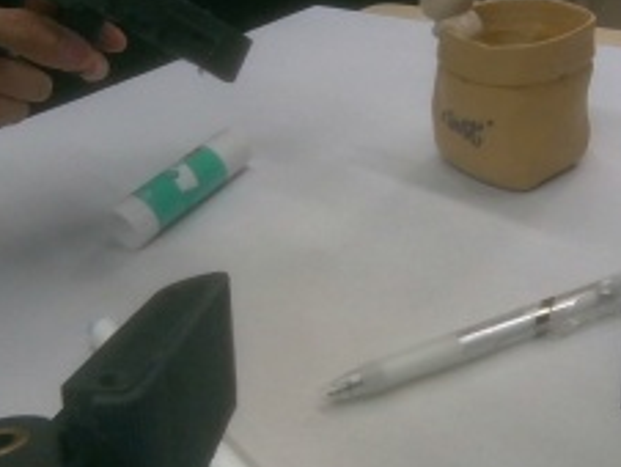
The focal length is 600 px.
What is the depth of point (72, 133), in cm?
46.3
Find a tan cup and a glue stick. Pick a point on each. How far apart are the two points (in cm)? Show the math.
Tan cup: at (512, 124), depth ~ 29.0 cm
Glue stick: at (185, 185), depth ~ 33.5 cm
Difference across the image ~ 17.5 cm
Depth difference = 33.5 - 29.0 = 4.5 cm
Total distance = sqrt(difference across the image**2 + depth difference**2) = sqrt(17.5**2 + 4.5**2) = 18.1 cm
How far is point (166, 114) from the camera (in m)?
0.470
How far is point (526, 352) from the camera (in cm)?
22.5
